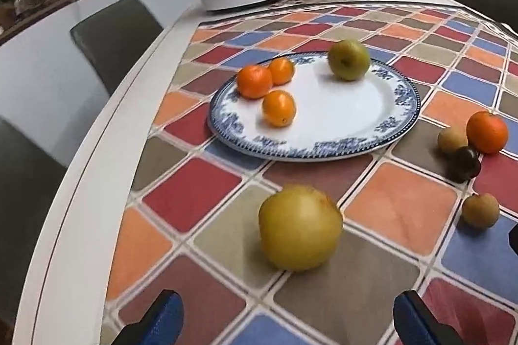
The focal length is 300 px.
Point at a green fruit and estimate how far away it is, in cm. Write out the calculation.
Pixel: (301, 223)
Edges: (300, 185), (300, 271)
Apparent size = 271 - 185 = 86 px
Real size ≈ 4.7 cm
Distance = focal length × real size / apparent size = 300 × 4.7 / 86 = 16.4 cm
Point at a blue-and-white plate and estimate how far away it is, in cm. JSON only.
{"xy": [341, 120], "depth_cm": 27.0}
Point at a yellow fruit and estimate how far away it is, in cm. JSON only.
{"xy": [481, 208], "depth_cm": 16.9}
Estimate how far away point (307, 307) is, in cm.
16.8
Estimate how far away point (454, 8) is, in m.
0.576
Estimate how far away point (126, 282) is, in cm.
19.1
